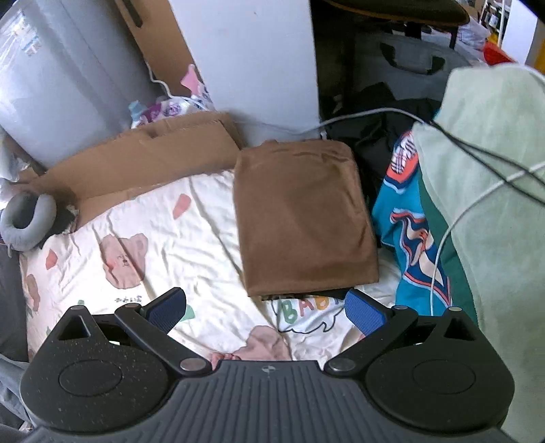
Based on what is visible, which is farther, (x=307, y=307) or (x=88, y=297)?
(x=88, y=297)

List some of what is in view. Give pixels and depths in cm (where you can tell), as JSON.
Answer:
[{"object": "teal printed shirt", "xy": [405, 218], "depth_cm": 37.2}, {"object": "brown garment", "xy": [303, 218], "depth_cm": 48.7}, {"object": "pale green garment", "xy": [494, 191]}, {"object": "white cable", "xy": [443, 239]}]

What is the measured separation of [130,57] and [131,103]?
200mm

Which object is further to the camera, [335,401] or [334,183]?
[334,183]

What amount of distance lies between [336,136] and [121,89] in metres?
0.66

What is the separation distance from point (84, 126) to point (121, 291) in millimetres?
509

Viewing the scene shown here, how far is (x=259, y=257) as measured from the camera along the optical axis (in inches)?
19.43

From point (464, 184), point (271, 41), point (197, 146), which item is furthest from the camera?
point (197, 146)

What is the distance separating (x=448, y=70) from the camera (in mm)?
444

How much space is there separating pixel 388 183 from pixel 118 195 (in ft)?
2.76

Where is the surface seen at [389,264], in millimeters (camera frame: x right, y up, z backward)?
(253, -74, -502)

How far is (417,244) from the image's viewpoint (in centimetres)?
37.6

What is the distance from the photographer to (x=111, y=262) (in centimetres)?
64.4

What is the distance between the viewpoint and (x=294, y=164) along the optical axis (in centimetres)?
52.1

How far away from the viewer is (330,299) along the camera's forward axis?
0.50 meters

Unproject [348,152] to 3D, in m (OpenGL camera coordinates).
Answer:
(0.174, 0.179, -0.541)

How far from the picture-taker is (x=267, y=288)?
49.5 cm

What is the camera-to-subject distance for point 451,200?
9.15 inches
